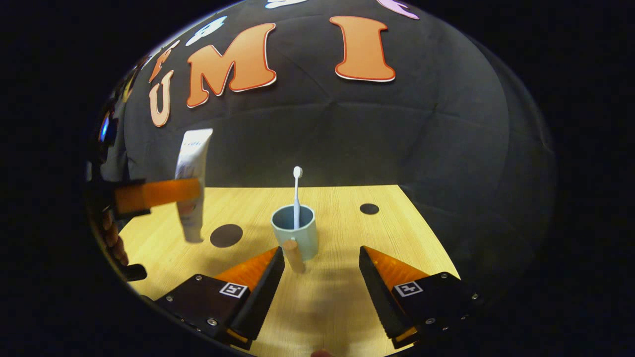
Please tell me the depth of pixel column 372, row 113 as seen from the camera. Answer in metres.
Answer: 0.374 m
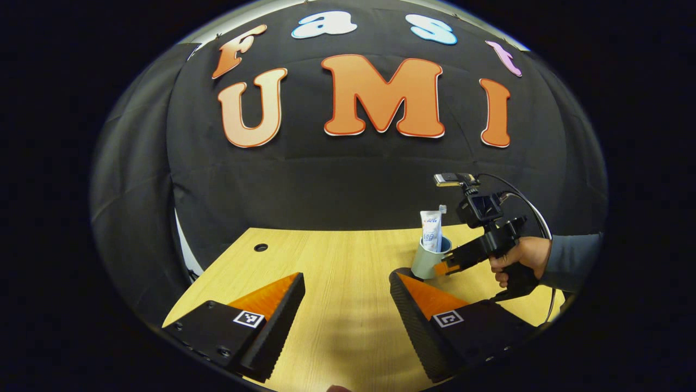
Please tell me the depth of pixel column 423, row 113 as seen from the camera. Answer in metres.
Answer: 0.455 m
